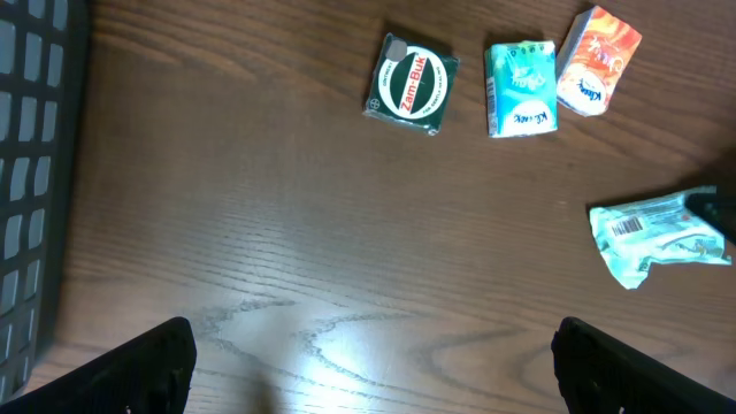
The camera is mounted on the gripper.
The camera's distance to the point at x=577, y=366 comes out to 8.1 cm.
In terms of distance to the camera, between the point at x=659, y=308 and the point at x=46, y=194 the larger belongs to the point at x=659, y=308.
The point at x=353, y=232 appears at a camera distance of 33.0 cm.
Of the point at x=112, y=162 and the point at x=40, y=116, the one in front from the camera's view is the point at x=40, y=116.
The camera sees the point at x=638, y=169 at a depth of 35.5 cm.
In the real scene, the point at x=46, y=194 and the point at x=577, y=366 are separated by 34.4 cm, point to point.
